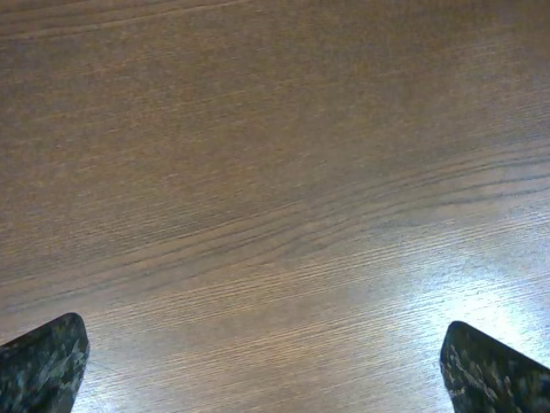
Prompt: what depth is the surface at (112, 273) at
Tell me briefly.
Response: Maybe 25.2 centimetres.

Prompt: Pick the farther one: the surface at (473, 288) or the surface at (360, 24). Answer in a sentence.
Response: I'd go with the surface at (473, 288).

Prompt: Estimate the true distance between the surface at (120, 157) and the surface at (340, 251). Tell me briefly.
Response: About 16.2 centimetres.

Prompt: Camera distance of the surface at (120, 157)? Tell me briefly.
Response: 24.0 centimetres from the camera.

